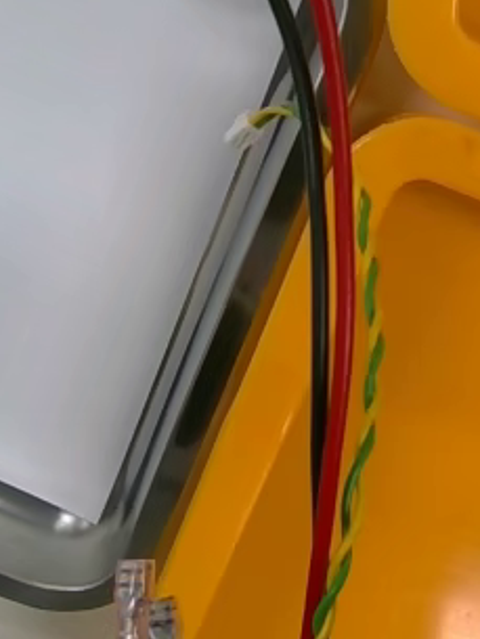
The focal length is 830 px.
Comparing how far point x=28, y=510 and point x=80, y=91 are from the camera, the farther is point x=28, y=510.
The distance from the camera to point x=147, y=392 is 30 centimetres.
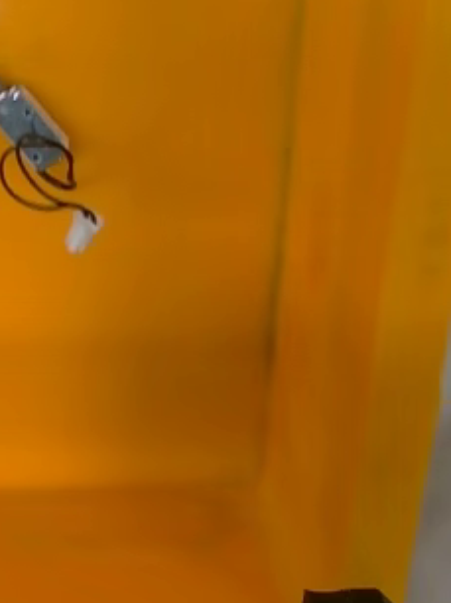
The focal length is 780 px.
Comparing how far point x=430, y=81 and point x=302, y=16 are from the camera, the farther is point x=302, y=16.
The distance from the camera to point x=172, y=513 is 25 centimetres.
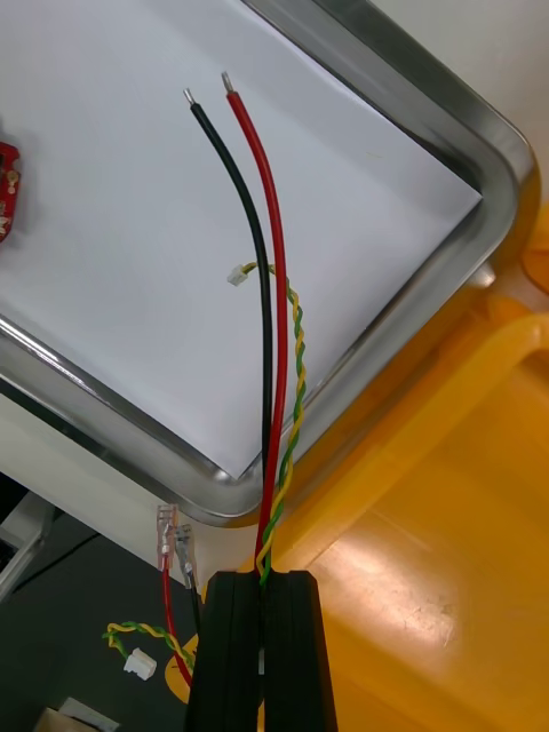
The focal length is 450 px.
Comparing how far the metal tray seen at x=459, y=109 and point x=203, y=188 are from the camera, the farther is point x=203, y=188.
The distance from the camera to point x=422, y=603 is 31 centimetres.
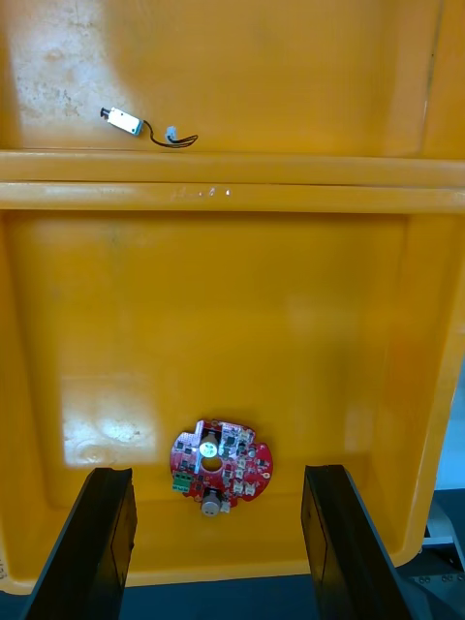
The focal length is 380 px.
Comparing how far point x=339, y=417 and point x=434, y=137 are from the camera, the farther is point x=339, y=417.
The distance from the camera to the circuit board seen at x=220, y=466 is 34 centimetres.
